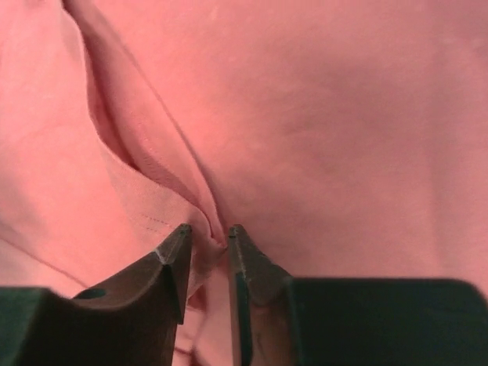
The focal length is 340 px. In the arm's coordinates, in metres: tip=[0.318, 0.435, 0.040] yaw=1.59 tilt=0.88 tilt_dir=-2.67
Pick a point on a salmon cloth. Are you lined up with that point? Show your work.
Salmon cloth: pixel (363, 117)
Going straight down, the gripper lands at: (223, 225)
Error right in the picture ≈ 0.061 m
Error up in the picture ≈ 0.047 m
Picture right, in the arm's axes = (cos(yaw), sin(yaw)) = (cos(1.59), sin(1.59)) = (-0.019, 1.000)
Picture up, in the arm's axes = (-sin(yaw), cos(yaw)) = (-1.000, -0.019)
Move = error right × picture right + error up × picture up = 0.061 × (-0.019, 1.000) + 0.047 × (-1.000, -0.019) = (-0.048, 0.060) m
Target = tip + move = (0.318, 0.435) + (-0.048, 0.060) = (0.270, 0.495) m
Distance to move = √((-0.048)² + 0.060²) = 0.077 m
Lined up (within 0.02 m)? 0.077 ≥ 0.02, so no
